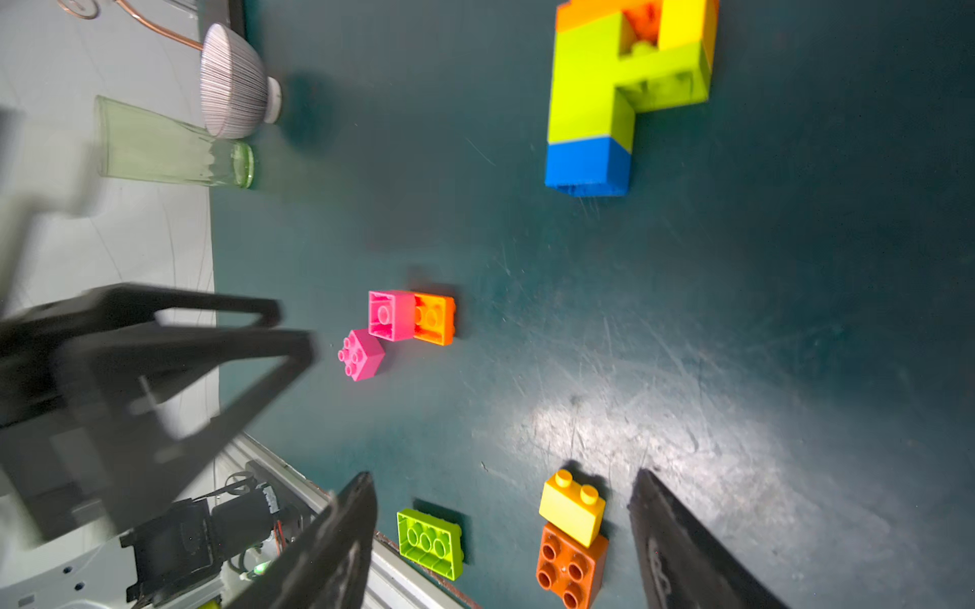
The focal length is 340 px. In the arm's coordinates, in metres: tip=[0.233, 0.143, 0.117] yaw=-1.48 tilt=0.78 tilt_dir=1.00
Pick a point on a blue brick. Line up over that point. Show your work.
Blue brick: at (587, 170)
Going straight down, the gripper lands at: (628, 396)
Gap right in the picture ≈ -0.011 m
Gap up in the picture ≈ 0.104 m
Picture right, in the arm's axes = (cos(yaw), sin(yaw)) = (cos(-1.48), sin(-1.48)) = (0.091, -0.996)
Picture up, in the arm's axes = (-sin(yaw), cos(yaw)) = (0.996, 0.091)
Move = gap right × picture right + gap up × picture up = -0.011 × (0.091, -0.996) + 0.104 × (0.996, 0.091) = (0.103, 0.020) m
Goal = tip + move = (0.233, 0.143) + (0.103, 0.020) = (0.336, 0.163) m
Length of the move = √(0.103² + 0.020²) = 0.105 m
Lined up already (within 0.02 m)? 0.105 ≥ 0.02, so no
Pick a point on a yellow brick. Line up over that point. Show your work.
Yellow brick: at (574, 506)
Going straight down, the gripper lands at: (628, 396)
Gap right in the picture ≈ -0.024 m
Gap up in the picture ≈ -0.059 m
Picture right, in the arm's axes = (cos(yaw), sin(yaw)) = (cos(-1.48), sin(-1.48)) = (0.091, -0.996)
Picture up, in the arm's axes = (-sin(yaw), cos(yaw)) = (0.996, 0.091)
Move = gap right × picture right + gap up × picture up = -0.024 × (0.091, -0.996) + (-0.059) × (0.996, 0.091) = (-0.061, 0.019) m
Goal = tip + move = (0.233, 0.143) + (-0.061, 0.019) = (0.172, 0.162) m
Length of the move = √((-0.061)² + 0.019²) = 0.064 m
Lined up already (within 0.02 m)? 0.064 ≥ 0.02, so no
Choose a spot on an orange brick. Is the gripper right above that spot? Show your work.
Orange brick: at (570, 565)
Going straight down, the gripper lands at: (628, 396)
Gap right in the picture ≈ -0.023 m
Gap up in the picture ≈ -0.086 m
Picture right, in the arm's axes = (cos(yaw), sin(yaw)) = (cos(-1.48), sin(-1.48)) = (0.091, -0.996)
Picture up, in the arm's axes = (-sin(yaw), cos(yaw)) = (0.996, 0.091)
Move = gap right × picture right + gap up × picture up = -0.023 × (0.091, -0.996) + (-0.086) × (0.996, 0.091) = (-0.088, 0.015) m
Goal = tip + move = (0.233, 0.143) + (-0.088, 0.015) = (0.145, 0.158) m
Length of the move = √((-0.088)² + 0.015²) = 0.089 m
Lined up (within 0.02 m)? 0.089 ≥ 0.02, so no
